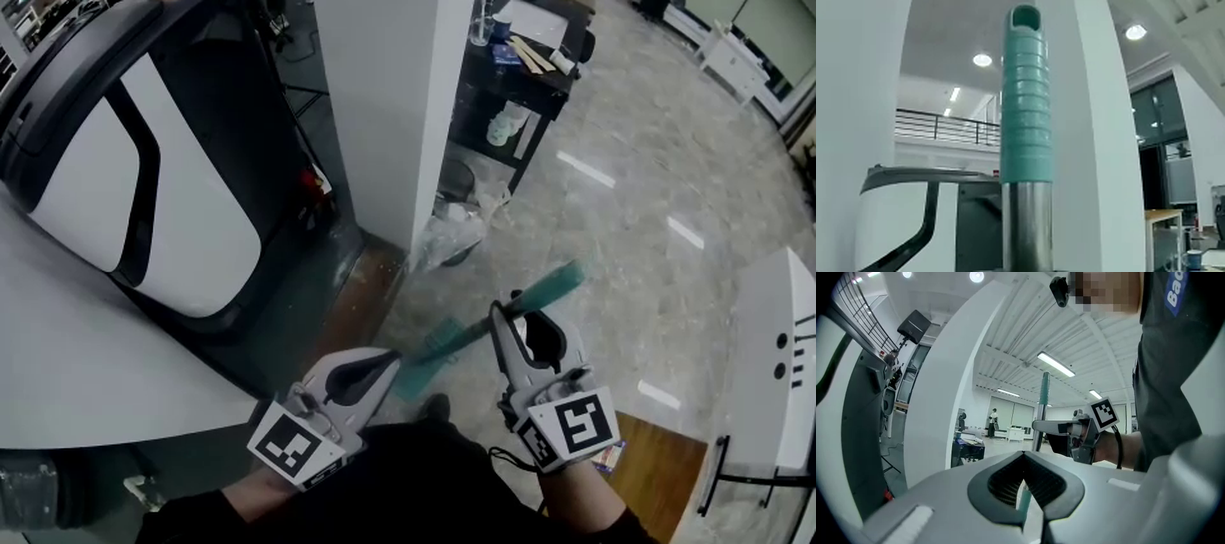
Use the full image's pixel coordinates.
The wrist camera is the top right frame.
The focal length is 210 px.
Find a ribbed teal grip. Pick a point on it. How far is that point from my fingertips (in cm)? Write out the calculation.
Where the fingertips would meet: at (1019, 265), depth ≈ 10.7 cm
Ribbed teal grip: at (1026, 91), depth ≈ 9.7 cm
Forward = object depth - fingertip depth = 9.7 - 10.7 = -1.0 cm
Right of the fingertips ≈ 0.4 cm
Down from the fingertips ≈ -8.8 cm
Straight-line distance = sqrt(forward^2 + right^2 + down^2) = sqrt((-1.0)^2 + 0.4^2 + (-8.8)^2) = 8.9 cm
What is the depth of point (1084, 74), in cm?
54.6
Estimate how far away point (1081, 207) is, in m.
0.53
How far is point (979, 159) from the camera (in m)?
6.78
